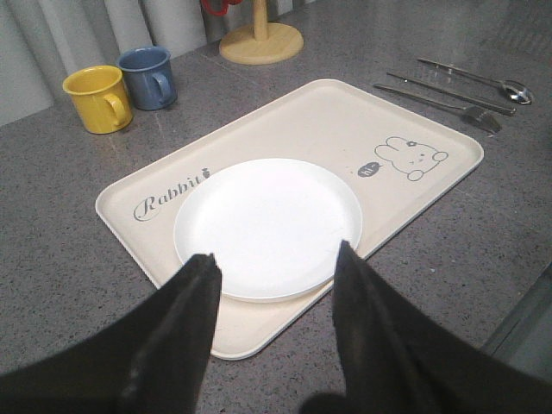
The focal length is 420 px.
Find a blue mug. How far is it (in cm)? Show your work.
Position in the image: (144, 66)
Endpoints: (140, 47), (151, 109)
Span in the image = √((151 - 140)² + (109 - 47)²) = 63 px
True span ≈ 9.2 cm
Distance from the camera = focal length · true span / span in the image = 420 · 9.2 / 63 = 61.3 cm
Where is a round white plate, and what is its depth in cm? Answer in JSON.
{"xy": [272, 217], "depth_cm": 43.3}
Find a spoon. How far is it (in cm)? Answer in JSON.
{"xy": [516, 90], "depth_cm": 57.8}
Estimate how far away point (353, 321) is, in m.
0.10
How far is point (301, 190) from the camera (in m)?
0.46
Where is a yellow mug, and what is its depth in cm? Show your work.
Position in the image: (95, 88)
Endpoints: (88, 67), (109, 132)
Span in the image = √((109 - 88)² + (132 - 67)²) = 68 px
True span ≈ 9.3 cm
Distance from the camera = focal length · true span / span in the image = 420 · 9.3 / 68 = 57.4 cm
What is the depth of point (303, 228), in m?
0.42
